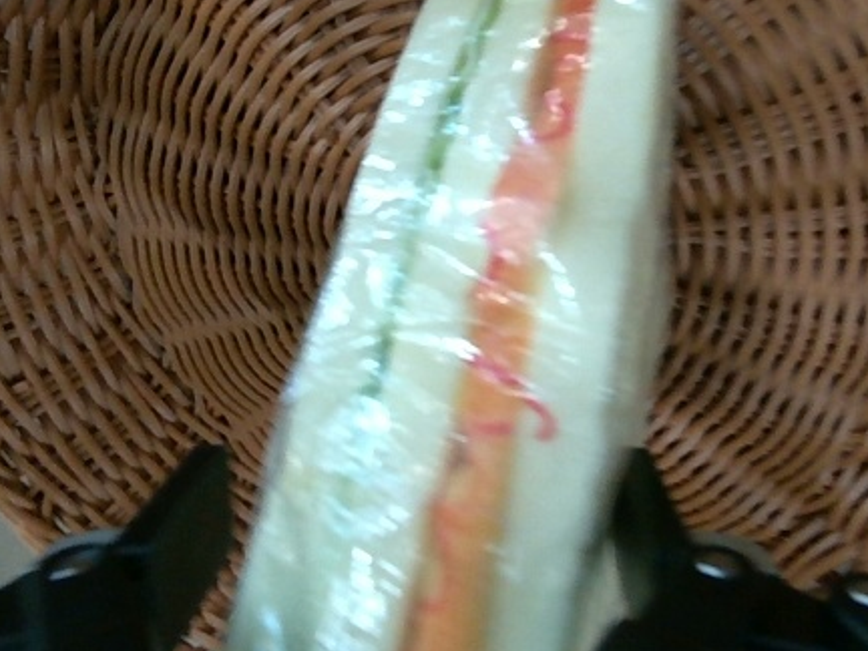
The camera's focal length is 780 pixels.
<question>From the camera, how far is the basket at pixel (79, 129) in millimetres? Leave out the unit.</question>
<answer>211</answer>
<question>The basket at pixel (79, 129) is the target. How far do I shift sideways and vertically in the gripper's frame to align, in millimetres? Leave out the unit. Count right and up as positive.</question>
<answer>-97, 68</answer>
